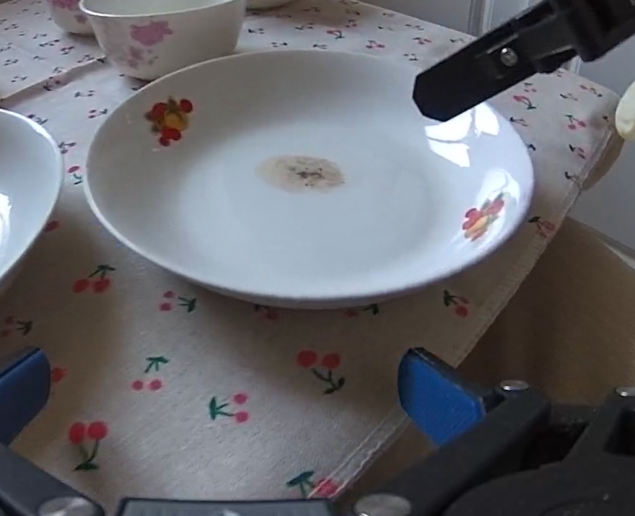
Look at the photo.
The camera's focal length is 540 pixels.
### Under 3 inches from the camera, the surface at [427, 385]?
No

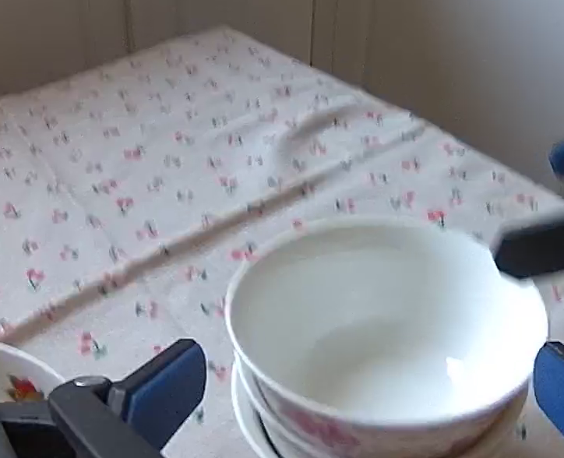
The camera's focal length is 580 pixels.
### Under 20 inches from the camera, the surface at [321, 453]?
Yes

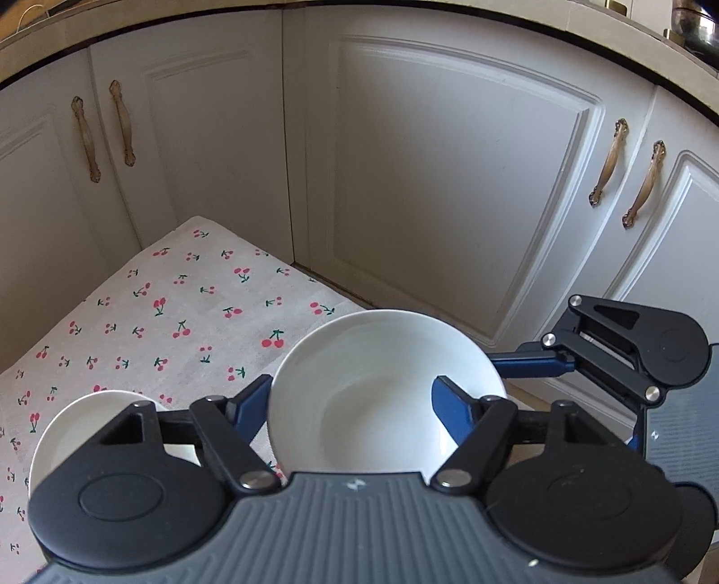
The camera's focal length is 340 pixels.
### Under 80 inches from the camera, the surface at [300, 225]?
Yes

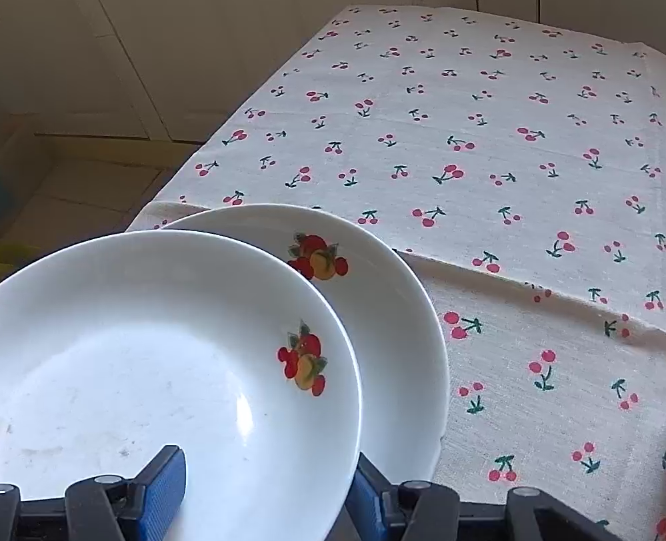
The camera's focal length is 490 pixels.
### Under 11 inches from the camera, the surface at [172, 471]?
Yes

